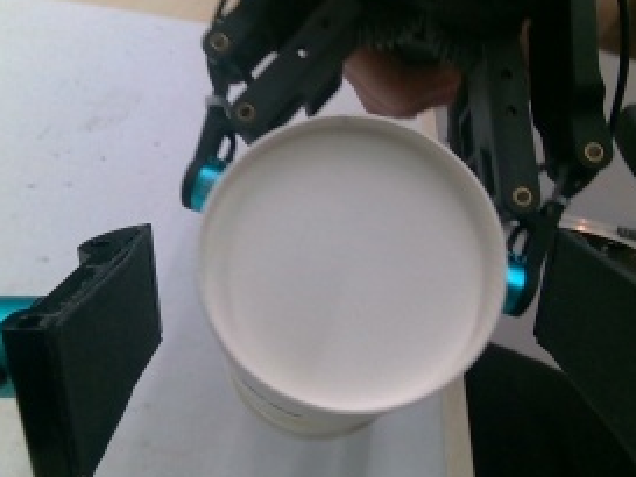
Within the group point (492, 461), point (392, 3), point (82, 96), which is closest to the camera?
point (392, 3)

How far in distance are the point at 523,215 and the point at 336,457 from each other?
0.120m

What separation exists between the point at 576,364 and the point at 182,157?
0.857ft

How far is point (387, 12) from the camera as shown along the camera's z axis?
0.143 meters

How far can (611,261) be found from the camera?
0.283 ft

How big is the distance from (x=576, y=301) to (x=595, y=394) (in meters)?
0.016

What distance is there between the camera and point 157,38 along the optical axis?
0.402m

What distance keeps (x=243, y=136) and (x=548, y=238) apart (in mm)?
88

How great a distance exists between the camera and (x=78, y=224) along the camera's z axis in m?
0.258

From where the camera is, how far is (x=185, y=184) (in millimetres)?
144

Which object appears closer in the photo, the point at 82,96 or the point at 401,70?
the point at 401,70

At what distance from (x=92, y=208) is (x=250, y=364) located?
212 mm

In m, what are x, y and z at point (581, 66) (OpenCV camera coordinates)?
(0.070, -0.046, 0.137)

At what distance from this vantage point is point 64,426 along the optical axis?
6.9cm

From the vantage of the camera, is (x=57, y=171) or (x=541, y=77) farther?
(x=57, y=171)

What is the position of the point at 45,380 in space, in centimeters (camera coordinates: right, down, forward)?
(-3.7, 1.9, 6.7)

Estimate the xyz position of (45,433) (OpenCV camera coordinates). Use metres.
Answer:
(-0.039, 0.028, 0.069)

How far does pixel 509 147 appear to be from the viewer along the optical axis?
0.137 m

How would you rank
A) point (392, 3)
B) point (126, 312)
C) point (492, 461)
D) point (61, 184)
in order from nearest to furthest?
point (126, 312)
point (392, 3)
point (61, 184)
point (492, 461)

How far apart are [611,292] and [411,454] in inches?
5.55

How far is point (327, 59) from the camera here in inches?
5.59

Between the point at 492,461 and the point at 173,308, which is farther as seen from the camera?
the point at 492,461

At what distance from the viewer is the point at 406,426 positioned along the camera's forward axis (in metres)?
0.208
